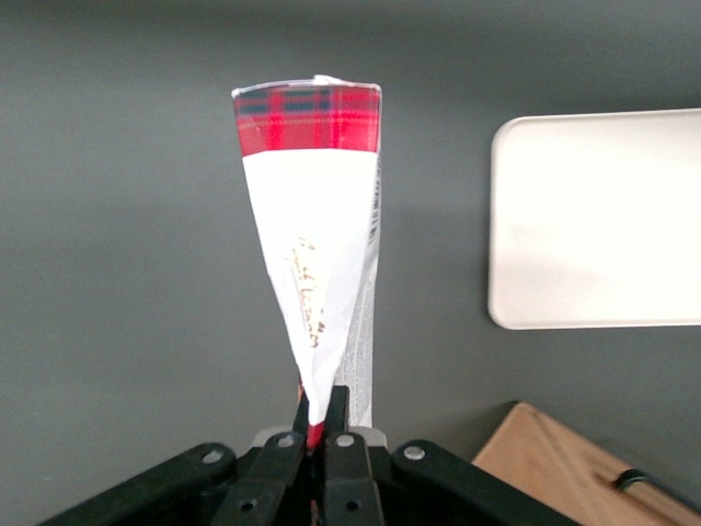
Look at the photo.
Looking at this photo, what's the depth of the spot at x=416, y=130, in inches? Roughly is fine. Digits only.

20

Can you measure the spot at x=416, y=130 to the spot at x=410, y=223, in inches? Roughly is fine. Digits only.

4

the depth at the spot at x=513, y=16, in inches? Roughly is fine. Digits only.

19

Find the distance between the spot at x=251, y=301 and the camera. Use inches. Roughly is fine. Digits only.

23

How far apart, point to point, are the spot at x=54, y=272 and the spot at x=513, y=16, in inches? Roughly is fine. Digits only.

26

